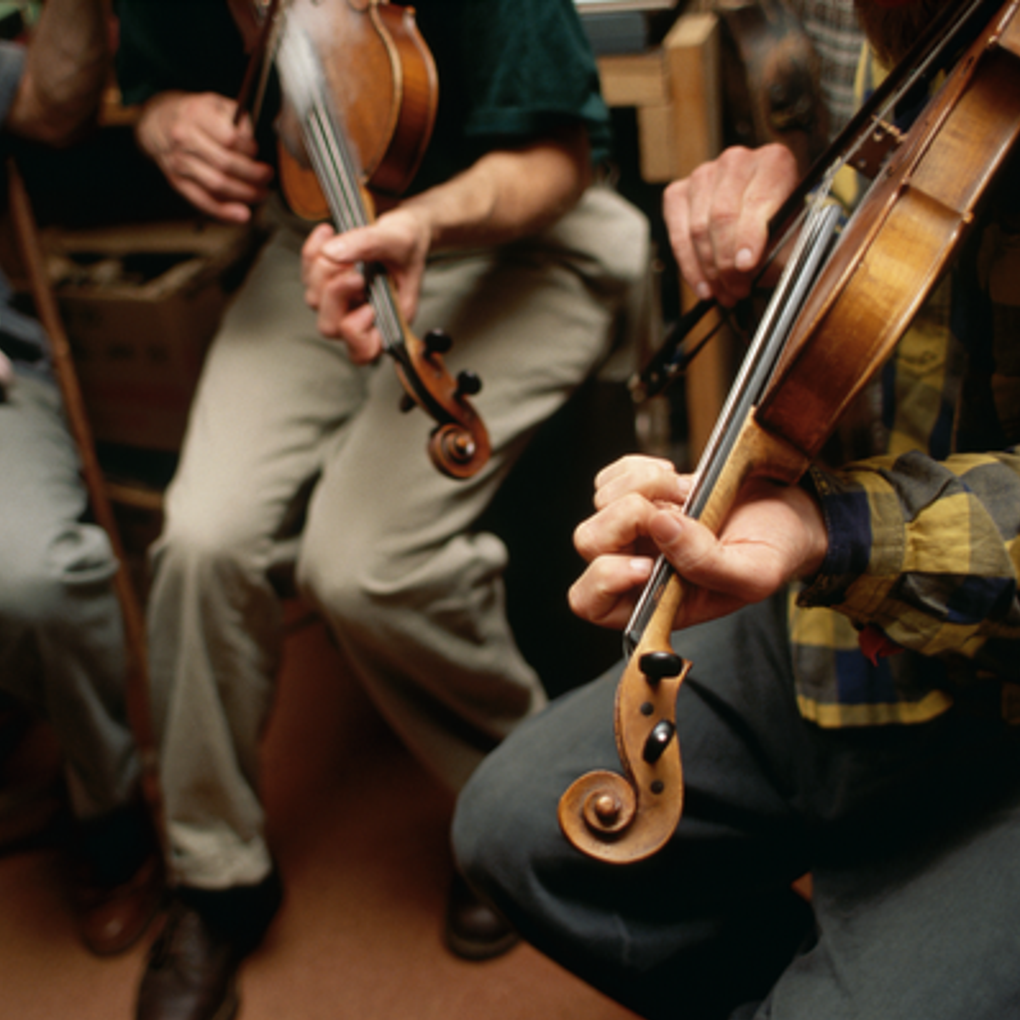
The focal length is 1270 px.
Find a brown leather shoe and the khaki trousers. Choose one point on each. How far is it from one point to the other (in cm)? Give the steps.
Brown leather shoe: at (196, 977), depth ≈ 118.7 cm
Khaki trousers: at (365, 516), depth ≈ 112.7 cm
Difference in the image plane ≈ 45.7 cm
Depth difference = 118.7 - 112.7 = 6.0 cm
Distance = sqrt(difference in the image plane^2 + depth difference^2) = sqrt(45.7^2 + 6.0^2) = 46.1 cm
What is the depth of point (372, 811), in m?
1.42
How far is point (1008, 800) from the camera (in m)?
0.78
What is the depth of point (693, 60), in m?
1.24
